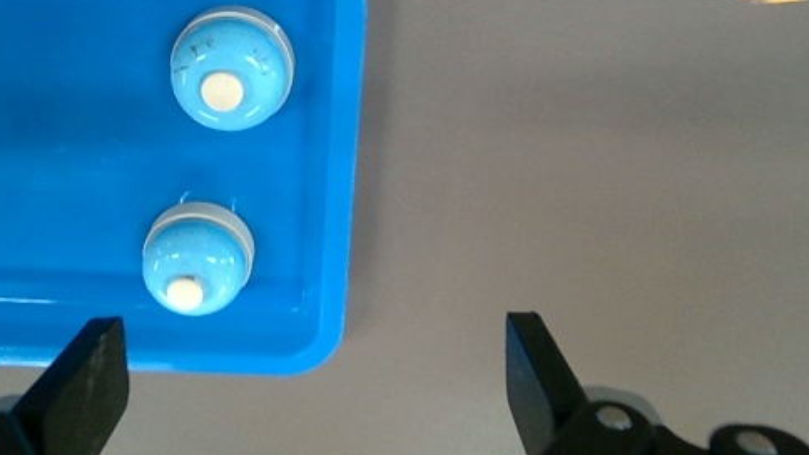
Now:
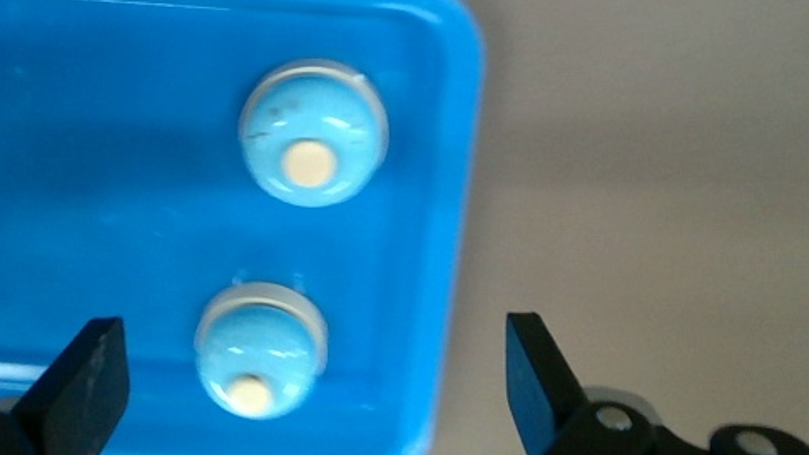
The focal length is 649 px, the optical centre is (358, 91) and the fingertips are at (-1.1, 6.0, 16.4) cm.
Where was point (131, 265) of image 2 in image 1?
[84, 190]
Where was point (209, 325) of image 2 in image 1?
[152, 237]
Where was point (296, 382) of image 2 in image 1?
[225, 282]
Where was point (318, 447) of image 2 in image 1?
[247, 341]
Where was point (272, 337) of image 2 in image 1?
[204, 245]
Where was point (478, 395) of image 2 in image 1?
[383, 299]
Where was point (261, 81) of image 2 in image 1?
[187, 24]
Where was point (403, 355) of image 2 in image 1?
[314, 258]
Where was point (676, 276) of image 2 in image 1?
[549, 190]
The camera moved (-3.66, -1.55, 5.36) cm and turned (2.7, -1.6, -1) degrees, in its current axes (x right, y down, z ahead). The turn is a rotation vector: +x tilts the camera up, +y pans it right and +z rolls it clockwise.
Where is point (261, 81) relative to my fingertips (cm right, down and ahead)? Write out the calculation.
Match in image 1: (187, 24)
Lens distortion: small
Corrected for the turn = (187, 24) rotated by (-2.7, 1.6, 1) degrees = (208, 52)
Disparity in x = 208 - 261 = -53 px
Pixels from centre = 208 - 358 = -150 px
Depth = (focal length * move right - pixels from centre * move ahead) / disparity = (649 * (-3.66) - (-150) * 5.36) / (-53) = (-2375.34 - (-804)) / (-53) = -1571.34 / (-53) = 29.6 cm
Right of the camera = (x - centre x) * depth / focal length = (261 - 358) * 29.6 / 649 = -4.4 cm
Down from the camera = (y - centre y) * depth / focal length = (81 - 91) * 29.6 / 649 = -0.5 cm
From the fingertips = (right, down, depth) - fingertips = (-4.4, -0.5, 29.6) - (-1.1, 6.0, 16.4) = (-3.3, -6.5, 13.2) cm
If I closed now, would that point be between the fingertips? no
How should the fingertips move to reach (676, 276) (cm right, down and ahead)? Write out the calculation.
Match in image 1: (549, 190)
Lens distortion: small
Corrected for the turn = (549, 190) rotated by (-2.7, 1.6, 1) degrees = (569, 226)
Disparity in x = 569 - 676 = -107 px
Pixels from centre = 569 - 358 = 211 px
Depth = (focal length * move right - pixels from centre * move ahead) / disparity = (649 * (-3.66) - 211 * 5.36) / (-107) = (-2375.34 - 1130.96) / (-107) = -3506.3 / (-107) = 32.8 cm
Right of the camera ~ 16.2 cm
Down from the camera ~ 9.5 cm
From the fingertips = (right, down, depth) - fingertips = (16.2, 9.5, 32.8) - (-1.1, 6.0, 16.4) = (17.3, 3.5, 16.4) cm
If I closed now, would that point be between the fingertips? no
